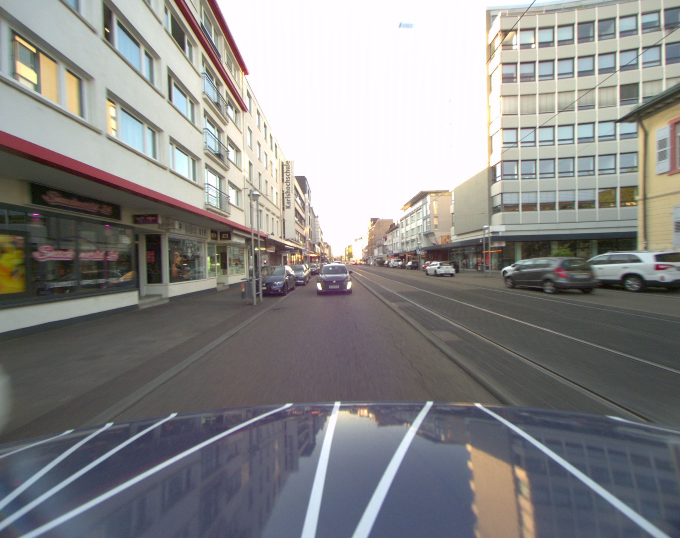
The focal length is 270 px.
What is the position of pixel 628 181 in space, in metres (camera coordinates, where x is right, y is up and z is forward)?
(27.40, 8.34, 26.04)

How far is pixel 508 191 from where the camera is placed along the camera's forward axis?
2716 centimetres

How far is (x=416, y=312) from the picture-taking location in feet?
27.3

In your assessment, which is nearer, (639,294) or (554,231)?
(639,294)

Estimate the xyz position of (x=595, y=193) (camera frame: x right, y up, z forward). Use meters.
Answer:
(24.81, 7.37, 26.64)

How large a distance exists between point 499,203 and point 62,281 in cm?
3258

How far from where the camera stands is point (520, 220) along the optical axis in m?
27.3

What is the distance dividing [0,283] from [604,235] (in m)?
37.2

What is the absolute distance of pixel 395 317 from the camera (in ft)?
25.5

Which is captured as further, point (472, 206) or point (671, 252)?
point (472, 206)

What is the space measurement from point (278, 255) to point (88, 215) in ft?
74.5

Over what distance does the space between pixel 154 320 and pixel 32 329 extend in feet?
8.17

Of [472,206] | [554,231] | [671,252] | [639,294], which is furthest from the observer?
[472,206]

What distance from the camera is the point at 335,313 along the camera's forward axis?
28.9ft

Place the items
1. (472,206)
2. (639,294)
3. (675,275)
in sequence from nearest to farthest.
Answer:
(675,275) < (639,294) < (472,206)

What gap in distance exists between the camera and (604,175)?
2652cm

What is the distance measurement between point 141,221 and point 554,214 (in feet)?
109

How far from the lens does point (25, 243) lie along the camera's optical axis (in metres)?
5.89

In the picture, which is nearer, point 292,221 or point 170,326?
point 170,326

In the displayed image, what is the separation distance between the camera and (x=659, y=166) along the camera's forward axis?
1373cm

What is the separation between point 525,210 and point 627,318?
29.4 metres

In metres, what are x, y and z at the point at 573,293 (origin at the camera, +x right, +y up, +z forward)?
(8.96, -0.94, 10.57)

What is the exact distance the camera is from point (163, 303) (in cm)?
1060
